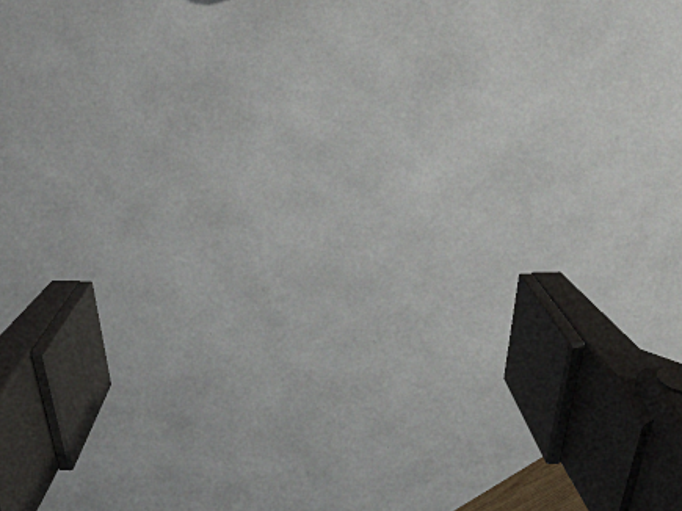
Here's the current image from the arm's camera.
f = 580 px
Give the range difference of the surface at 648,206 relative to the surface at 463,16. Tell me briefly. Approximately 0.079 metres.
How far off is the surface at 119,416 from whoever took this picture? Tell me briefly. Maybe 0.529 metres.
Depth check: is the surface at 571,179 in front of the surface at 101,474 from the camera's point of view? yes
